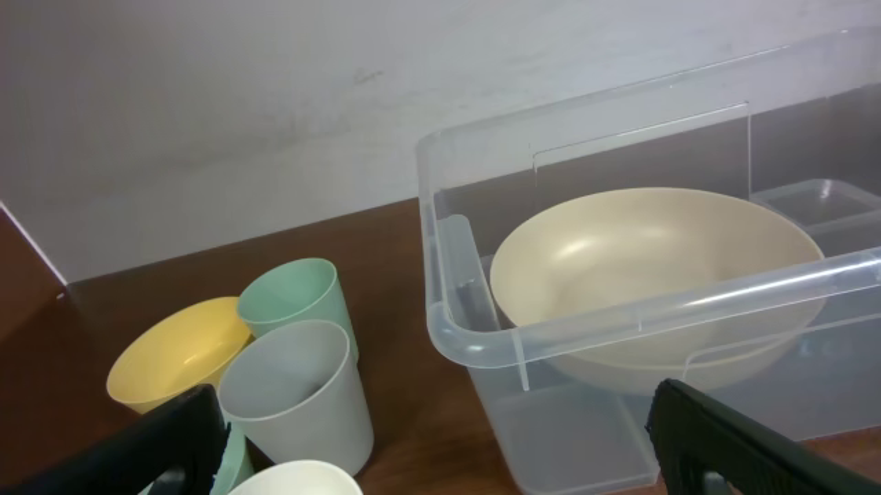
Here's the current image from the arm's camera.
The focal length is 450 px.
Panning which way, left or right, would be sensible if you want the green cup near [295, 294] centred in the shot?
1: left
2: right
1
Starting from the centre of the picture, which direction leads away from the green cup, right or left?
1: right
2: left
1
